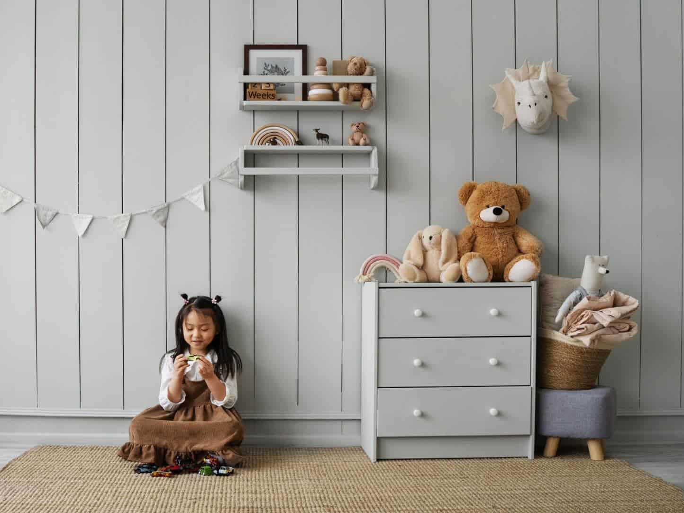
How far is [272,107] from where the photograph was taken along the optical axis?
269cm

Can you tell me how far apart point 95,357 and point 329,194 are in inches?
45.6

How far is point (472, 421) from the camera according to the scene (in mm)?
2483

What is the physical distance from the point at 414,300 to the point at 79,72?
5.34ft

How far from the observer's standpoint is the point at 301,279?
2754 mm

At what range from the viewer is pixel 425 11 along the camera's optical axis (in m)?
2.78

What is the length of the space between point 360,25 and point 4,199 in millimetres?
1606

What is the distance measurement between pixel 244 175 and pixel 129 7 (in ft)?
2.75

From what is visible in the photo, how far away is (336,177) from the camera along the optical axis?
2.75 meters

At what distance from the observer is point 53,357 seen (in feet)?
8.98

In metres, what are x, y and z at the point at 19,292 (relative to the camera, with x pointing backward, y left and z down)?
(-2.73, 1.31, 0.15)

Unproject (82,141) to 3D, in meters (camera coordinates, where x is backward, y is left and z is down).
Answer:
(-2.73, 1.05, -0.47)

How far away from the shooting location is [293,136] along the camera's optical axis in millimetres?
2672

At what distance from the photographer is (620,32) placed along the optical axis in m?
2.82

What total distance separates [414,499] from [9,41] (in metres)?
2.34

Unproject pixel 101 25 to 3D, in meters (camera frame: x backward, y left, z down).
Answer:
(-2.73, 0.97, -0.94)

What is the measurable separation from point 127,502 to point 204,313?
0.77m

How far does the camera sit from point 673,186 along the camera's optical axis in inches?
112
